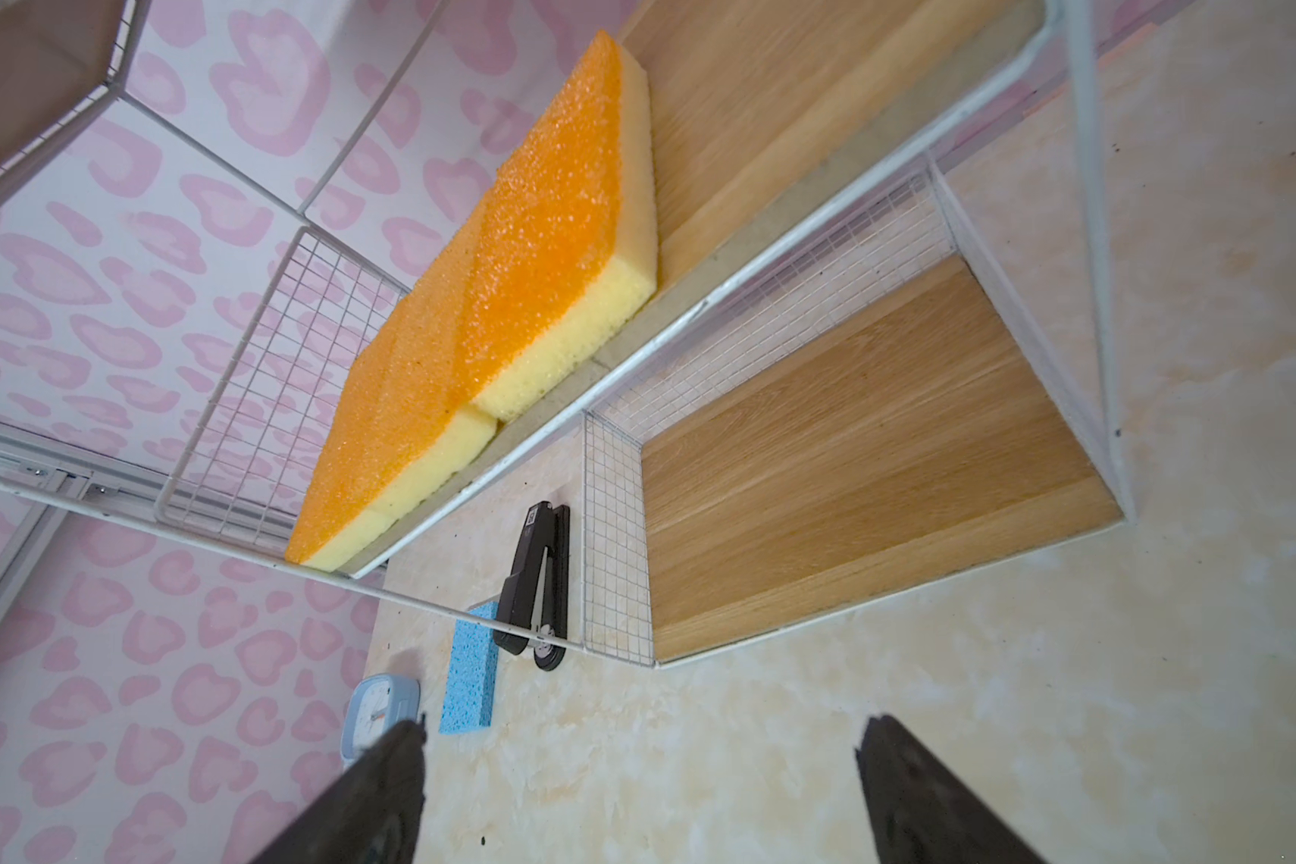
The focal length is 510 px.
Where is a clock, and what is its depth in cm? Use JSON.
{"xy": [389, 696], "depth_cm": 59.9}
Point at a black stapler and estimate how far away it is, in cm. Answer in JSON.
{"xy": [535, 589], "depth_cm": 48.8}
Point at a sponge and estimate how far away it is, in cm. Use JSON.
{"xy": [474, 652], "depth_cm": 55.1}
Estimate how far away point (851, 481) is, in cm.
33.5
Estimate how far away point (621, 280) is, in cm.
12.5
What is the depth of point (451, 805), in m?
0.506
